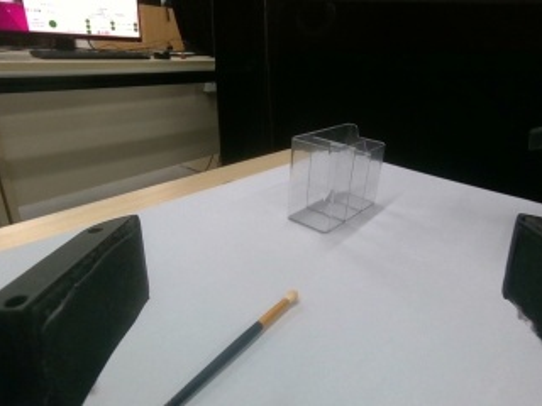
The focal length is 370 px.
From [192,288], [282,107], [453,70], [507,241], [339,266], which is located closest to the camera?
[192,288]

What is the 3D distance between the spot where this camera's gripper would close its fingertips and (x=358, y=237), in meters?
0.32

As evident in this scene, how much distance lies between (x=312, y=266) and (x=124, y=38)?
1.76 meters

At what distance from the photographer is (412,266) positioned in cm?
36.5

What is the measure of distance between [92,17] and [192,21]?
1.792 feet

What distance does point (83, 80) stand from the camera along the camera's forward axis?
1.04 m

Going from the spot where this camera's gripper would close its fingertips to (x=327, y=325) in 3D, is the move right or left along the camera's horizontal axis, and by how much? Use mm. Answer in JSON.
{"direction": "right", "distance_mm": 30}

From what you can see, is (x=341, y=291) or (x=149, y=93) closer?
(x=341, y=291)

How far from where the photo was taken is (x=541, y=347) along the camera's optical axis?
271mm

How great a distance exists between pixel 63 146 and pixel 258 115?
751 millimetres

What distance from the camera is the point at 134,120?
161.6 centimetres

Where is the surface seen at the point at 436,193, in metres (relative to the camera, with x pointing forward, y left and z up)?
(0.543, -0.250, 0.014)

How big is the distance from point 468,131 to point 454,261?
0.64m

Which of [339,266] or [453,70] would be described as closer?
[339,266]

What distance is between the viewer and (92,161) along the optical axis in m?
1.54

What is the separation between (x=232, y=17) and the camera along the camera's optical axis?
4.380ft

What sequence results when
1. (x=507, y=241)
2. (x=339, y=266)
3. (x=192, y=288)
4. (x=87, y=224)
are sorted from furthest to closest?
(x=87, y=224), (x=507, y=241), (x=339, y=266), (x=192, y=288)

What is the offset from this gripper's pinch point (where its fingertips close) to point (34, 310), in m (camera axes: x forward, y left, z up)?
(-0.058, 0.050, -0.008)

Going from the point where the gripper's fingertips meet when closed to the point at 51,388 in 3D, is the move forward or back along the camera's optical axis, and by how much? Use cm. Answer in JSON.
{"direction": "back", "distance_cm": 5.6}

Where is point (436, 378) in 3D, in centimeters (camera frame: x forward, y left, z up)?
(24.4, -11.3, -12.0)

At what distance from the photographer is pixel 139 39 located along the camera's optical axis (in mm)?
1788

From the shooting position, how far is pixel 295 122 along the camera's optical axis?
1.37 meters

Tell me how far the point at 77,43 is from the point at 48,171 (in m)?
0.69

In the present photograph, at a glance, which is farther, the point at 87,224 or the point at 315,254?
the point at 87,224

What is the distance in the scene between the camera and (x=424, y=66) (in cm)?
94.3

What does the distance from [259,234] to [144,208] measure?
0.15 m

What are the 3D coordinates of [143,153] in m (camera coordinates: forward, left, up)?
(1.696, 0.578, 0.227)
